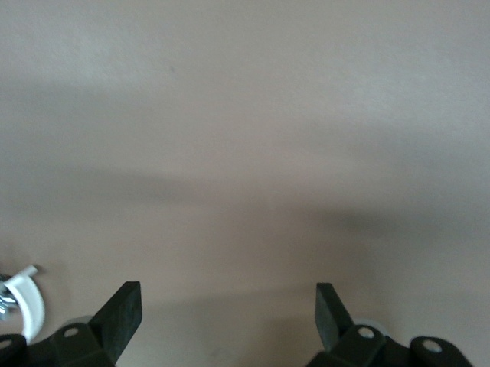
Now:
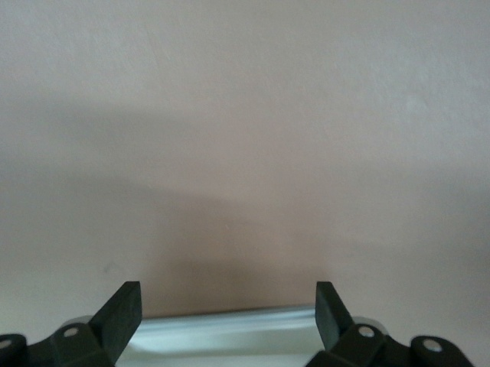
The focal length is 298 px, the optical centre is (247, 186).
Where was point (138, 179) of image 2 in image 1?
[246, 284]
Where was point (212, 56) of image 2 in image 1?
[312, 190]
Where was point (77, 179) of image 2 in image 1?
[193, 288]
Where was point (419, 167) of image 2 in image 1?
[474, 258]
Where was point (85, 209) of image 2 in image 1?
[199, 310]
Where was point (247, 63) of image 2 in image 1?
[340, 193]
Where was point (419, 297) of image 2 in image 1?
[475, 353]
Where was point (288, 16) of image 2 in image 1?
[374, 158]
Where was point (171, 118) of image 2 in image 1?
[276, 237]
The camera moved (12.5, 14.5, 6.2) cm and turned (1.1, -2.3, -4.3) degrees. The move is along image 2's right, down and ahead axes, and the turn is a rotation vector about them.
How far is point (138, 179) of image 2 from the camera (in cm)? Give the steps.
In image 1: (246, 284)
Lens distortion: small
With the camera's turn undone = (246, 284) rotated by (-1.1, 2.3, 4.3) degrees = (250, 290)
Parallax in x = 250 - 138 = 112 px
Pixels from centre = 250 - 247 = 3 px
Depth = (focal length × move right - pixels from centre × move ahead) / parallax = (298 × 12.5 - 3 × 6.2) / 112 = (3725 - 18.6) / 112 = 3706.4 / 112 = 33.1 cm
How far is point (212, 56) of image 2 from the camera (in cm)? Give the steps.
In image 1: (312, 190)
Lens distortion: small
With the camera's turn undone = (312, 190) rotated by (-1.1, 2.3, 4.3) degrees = (324, 201)
Parallax in y = 201 - 56 = 145 px
Pixels from centre = 201 - 186 = 15 px
Depth = (focal length × move down - pixels from centre × move ahead) / parallax = (298 × 14.5 - 15 × 6.2) / 145 = (4321 - 93) / 145 = 4228 / 145 = 29.2 cm
